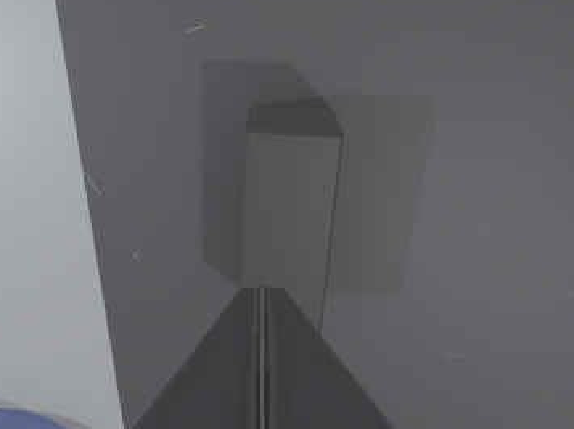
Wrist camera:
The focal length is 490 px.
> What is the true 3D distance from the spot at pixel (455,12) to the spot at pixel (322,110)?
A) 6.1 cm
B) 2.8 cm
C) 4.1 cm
A)
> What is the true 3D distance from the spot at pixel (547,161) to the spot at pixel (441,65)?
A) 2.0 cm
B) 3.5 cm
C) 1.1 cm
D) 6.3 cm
D)
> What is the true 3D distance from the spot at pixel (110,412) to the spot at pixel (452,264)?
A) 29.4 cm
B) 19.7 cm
B)
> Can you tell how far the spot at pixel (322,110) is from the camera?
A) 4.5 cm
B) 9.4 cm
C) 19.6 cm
C)
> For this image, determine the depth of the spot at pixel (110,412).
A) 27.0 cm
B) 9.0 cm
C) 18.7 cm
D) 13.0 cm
A)
